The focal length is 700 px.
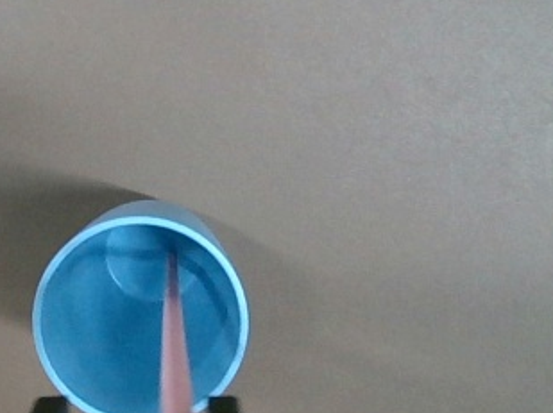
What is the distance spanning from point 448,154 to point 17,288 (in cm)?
22.6

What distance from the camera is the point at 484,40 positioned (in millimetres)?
347

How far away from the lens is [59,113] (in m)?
0.326

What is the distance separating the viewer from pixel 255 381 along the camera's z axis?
36.4cm

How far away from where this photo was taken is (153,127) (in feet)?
1.094

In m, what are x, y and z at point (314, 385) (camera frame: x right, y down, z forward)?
(0.018, 0.092, 0.368)

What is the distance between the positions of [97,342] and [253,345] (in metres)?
0.095

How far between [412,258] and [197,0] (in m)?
0.167

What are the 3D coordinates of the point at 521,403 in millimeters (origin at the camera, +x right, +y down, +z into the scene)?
(126, 102, 385)

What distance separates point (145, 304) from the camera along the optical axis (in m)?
0.343

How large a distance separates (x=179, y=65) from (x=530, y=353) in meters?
0.233

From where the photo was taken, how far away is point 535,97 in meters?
0.355

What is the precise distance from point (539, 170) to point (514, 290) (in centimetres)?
6.2

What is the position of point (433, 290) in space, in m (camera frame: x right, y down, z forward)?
(0.078, 0.042, 0.367)

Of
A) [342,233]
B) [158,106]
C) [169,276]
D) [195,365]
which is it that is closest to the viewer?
[195,365]

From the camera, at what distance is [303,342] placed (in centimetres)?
36.3

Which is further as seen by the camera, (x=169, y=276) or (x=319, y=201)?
(x=319, y=201)

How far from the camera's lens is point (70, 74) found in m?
0.324

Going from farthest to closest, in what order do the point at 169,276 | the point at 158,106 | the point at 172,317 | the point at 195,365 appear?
1. the point at 158,106
2. the point at 169,276
3. the point at 195,365
4. the point at 172,317

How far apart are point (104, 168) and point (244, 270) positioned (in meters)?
0.087

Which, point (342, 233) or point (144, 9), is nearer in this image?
point (144, 9)

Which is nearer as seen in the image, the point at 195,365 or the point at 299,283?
the point at 195,365

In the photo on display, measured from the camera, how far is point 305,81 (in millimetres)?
339
